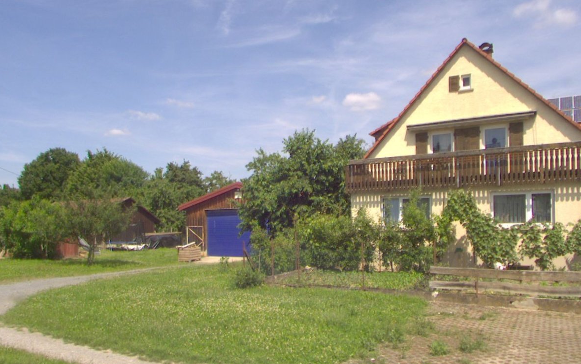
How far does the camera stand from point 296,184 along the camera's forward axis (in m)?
24.7

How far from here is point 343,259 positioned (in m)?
19.4

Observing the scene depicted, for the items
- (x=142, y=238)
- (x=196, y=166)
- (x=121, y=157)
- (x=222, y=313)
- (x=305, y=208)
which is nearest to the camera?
(x=222, y=313)

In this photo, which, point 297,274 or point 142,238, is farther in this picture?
point 142,238

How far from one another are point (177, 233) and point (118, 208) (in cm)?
2249

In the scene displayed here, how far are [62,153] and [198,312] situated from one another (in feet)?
210

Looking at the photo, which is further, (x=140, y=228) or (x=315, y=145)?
(x=140, y=228)

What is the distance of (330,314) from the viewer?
31.8 feet

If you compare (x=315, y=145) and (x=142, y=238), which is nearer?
(x=315, y=145)

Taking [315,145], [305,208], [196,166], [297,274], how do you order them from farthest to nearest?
[196,166]
[315,145]
[305,208]
[297,274]

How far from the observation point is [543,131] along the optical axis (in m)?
19.9

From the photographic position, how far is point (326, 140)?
2514 cm

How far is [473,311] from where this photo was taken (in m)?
11.2

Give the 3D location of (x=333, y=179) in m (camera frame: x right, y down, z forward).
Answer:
(2.11, -0.11, 24.69)

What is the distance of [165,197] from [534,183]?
131 feet

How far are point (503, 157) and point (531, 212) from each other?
2.16m

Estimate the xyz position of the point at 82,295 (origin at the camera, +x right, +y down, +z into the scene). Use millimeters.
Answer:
(-5315, 2785, 11882)

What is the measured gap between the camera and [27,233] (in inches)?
1037

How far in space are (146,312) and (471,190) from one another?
13632mm

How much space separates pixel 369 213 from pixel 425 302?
9.00 meters

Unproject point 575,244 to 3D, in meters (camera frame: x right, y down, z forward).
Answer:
(9.40, 2.01, 16.53)

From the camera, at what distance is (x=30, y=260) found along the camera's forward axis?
82.7 ft

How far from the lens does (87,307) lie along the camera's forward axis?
34.3 feet
